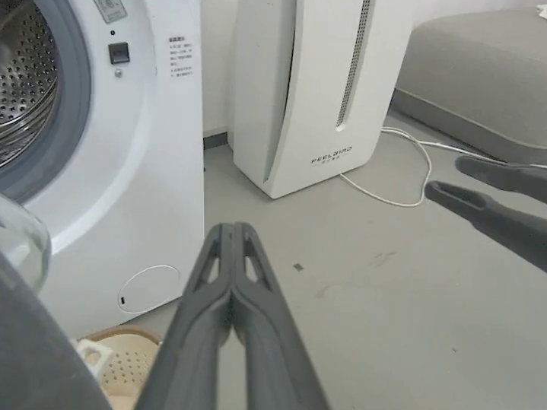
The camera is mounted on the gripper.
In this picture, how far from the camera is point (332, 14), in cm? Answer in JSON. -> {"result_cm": 72.0}
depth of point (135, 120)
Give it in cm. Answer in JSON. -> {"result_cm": 45.8}
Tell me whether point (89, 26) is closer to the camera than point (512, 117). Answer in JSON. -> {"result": true}
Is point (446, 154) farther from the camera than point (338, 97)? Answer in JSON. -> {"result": true}
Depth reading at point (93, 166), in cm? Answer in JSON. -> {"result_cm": 45.6}
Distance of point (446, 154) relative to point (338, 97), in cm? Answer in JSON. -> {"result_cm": 56.9}
